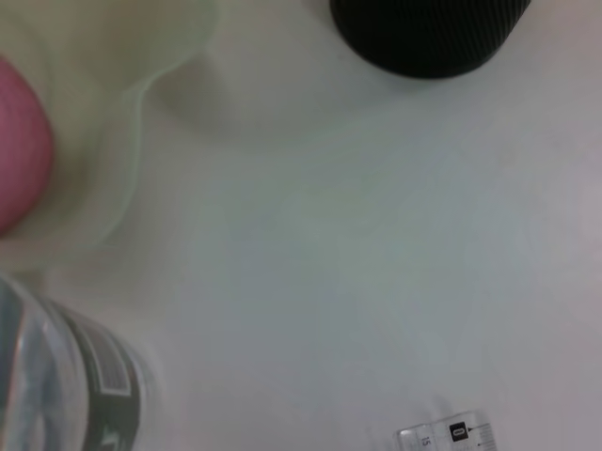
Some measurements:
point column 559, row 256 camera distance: 0.217 metres
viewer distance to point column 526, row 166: 0.228 metres
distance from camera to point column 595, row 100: 0.239 metres
